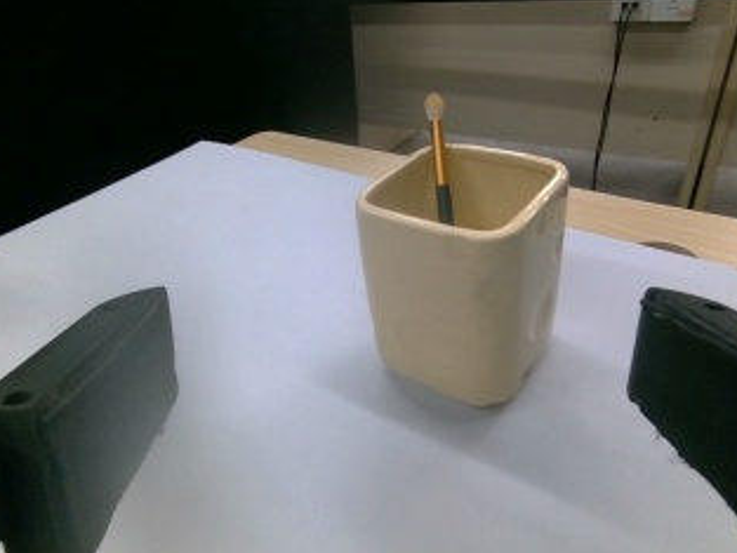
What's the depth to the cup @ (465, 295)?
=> 8.7 in
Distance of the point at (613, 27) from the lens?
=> 49.0 in
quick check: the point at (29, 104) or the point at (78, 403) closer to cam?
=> The point at (78, 403)
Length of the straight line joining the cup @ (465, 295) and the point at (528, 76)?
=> 54.8 in
